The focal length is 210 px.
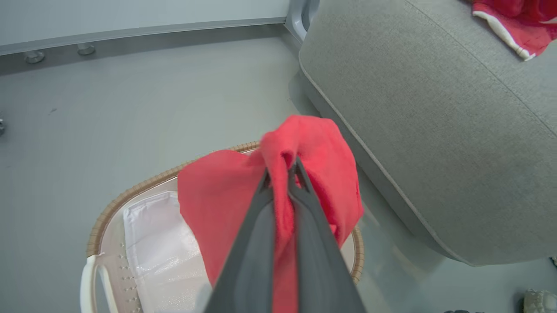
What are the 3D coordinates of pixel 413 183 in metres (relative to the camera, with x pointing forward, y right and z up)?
(0.358, 0.227, -0.060)

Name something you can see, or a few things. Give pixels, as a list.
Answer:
- red cloth (313,147)

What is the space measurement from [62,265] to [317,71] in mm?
557

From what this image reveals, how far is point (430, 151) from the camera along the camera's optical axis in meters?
0.316

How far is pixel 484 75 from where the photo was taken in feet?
0.850

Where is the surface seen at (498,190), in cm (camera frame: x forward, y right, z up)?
(26.5, 28.4, -5.5)

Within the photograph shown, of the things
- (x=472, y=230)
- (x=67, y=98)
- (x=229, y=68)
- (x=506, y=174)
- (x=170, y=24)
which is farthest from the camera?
(x=229, y=68)

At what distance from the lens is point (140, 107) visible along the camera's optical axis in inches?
18.28

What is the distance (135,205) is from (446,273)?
0.612 m

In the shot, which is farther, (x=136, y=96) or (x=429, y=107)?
(x=136, y=96)

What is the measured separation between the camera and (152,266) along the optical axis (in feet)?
0.914

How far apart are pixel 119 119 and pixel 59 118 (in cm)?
11.0

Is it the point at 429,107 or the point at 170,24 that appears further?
the point at 170,24

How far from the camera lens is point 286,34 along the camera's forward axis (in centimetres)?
74.7

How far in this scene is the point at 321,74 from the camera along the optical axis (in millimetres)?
445

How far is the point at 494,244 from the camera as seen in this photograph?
0.290 metres

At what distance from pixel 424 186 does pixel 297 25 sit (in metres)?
0.570

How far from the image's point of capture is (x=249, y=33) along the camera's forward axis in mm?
700
